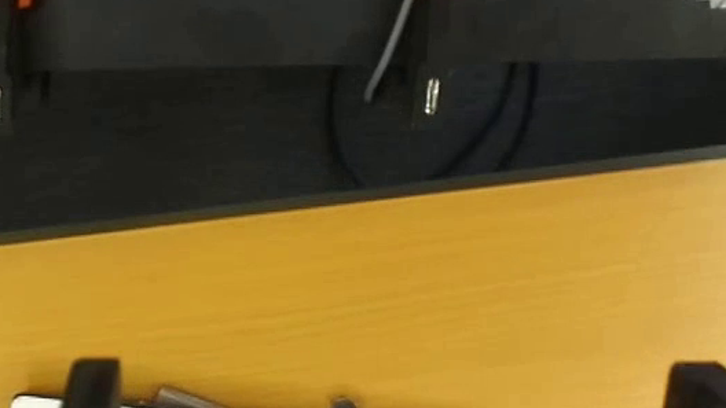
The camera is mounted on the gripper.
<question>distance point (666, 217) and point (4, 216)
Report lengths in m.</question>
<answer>1.183 metres</answer>
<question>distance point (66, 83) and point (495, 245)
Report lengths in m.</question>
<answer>1.047 metres</answer>
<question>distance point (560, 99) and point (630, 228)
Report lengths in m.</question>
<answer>0.981 metres</answer>
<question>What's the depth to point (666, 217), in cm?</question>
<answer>Its depth is about 64.1 centimetres.</answer>
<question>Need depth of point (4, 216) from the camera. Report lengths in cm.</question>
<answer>Its depth is about 155.4 centimetres.</answer>
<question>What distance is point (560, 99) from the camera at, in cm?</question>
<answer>I'd say 159.7 centimetres.</answer>
